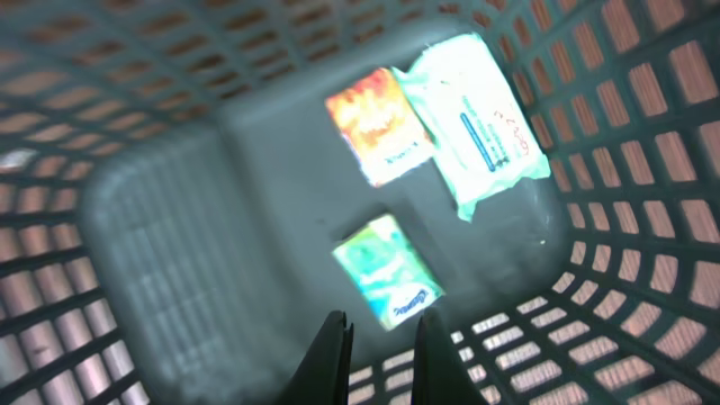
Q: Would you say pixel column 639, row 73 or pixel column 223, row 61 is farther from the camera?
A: pixel column 223, row 61
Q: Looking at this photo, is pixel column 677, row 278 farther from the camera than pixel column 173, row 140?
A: no
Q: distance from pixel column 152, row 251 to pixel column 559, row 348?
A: 30.4 cm
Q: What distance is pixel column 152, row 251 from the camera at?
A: 29.9 cm
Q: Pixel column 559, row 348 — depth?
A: 21.1 cm
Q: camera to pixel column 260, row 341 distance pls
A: 29.8 cm
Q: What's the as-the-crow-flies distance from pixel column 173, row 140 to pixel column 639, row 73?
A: 30.8 cm
